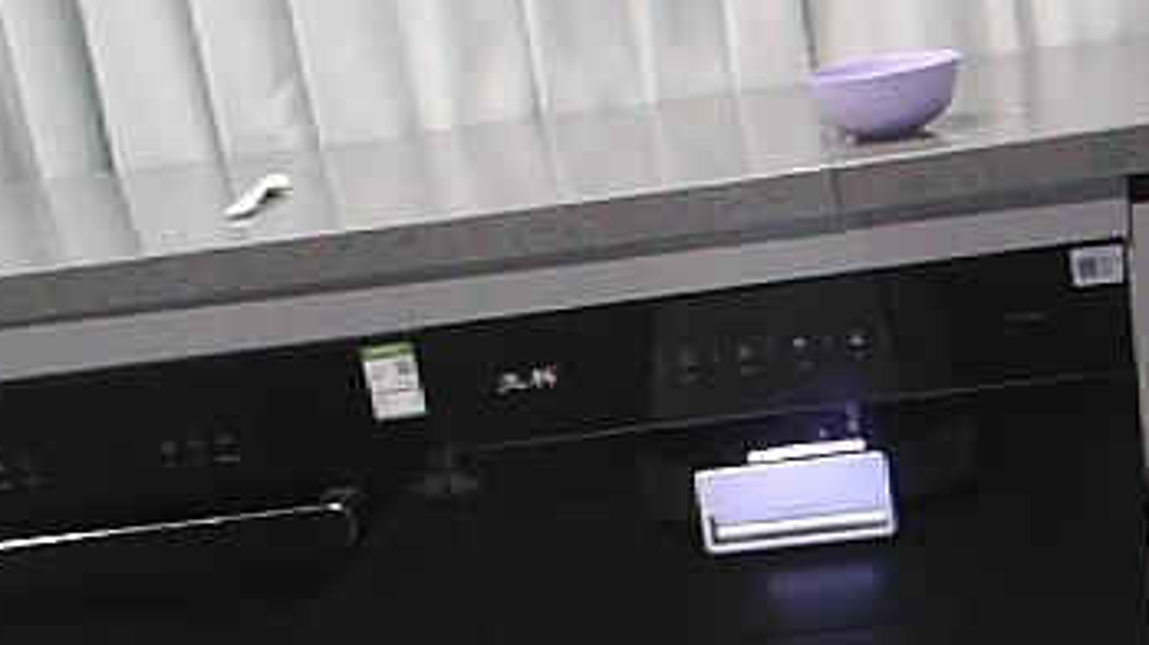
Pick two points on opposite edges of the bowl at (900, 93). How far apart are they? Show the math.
Actual span ≈ 10.9 cm
Edges: (819, 107), (952, 85)
Span in the image = √((952 − 819)² + (107 − 85)²) = 135 px
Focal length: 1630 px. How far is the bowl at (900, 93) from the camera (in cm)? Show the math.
Depth = focal length × actual span ÷ span in the image = 1630 × 10.9 ÷ 135 = 131.6 cm
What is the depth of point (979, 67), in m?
1.743
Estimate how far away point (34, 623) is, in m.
1.441
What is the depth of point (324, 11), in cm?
189.0
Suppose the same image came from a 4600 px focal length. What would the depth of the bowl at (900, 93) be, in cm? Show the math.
Depth = focal length × actual span ÷ span in the image = 4600 × 10.9 ÷ 135 = 371.4 cm
